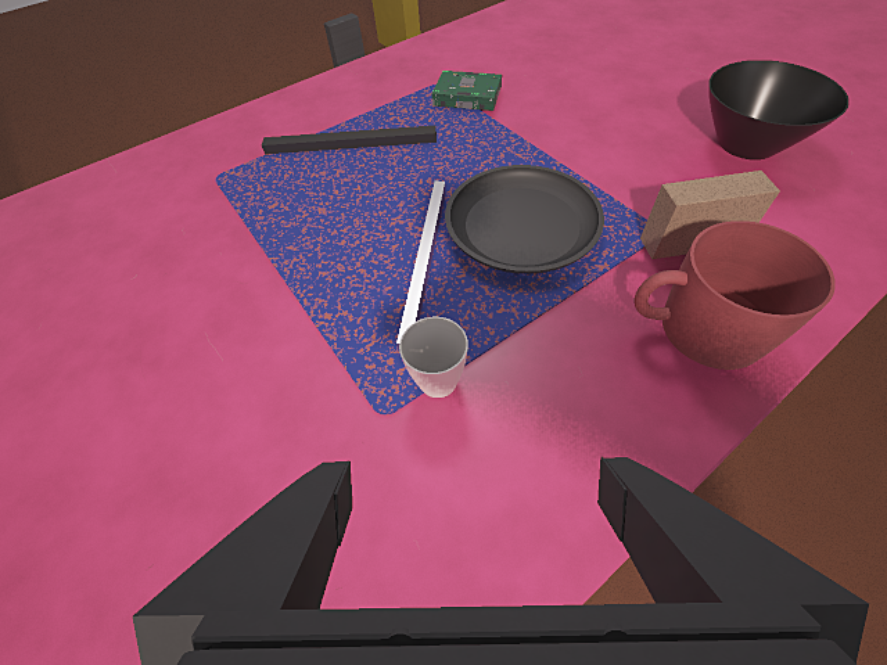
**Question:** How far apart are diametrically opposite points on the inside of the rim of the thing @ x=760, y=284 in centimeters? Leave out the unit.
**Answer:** 8.6

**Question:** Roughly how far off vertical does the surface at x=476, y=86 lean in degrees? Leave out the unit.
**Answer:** 90

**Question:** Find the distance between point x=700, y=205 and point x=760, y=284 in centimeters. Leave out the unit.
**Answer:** 7.9

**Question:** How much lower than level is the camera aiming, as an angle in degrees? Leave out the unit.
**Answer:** 55

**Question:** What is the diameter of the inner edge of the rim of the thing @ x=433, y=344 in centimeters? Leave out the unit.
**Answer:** 4.5

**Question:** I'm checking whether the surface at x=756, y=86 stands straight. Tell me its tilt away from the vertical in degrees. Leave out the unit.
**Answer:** 29

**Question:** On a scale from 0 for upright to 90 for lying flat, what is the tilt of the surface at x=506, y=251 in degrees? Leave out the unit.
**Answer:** 90

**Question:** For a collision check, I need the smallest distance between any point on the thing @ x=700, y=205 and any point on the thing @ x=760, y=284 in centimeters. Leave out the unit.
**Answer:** 3.4

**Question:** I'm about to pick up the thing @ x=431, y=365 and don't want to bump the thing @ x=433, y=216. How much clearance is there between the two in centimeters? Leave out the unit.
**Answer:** 1.5

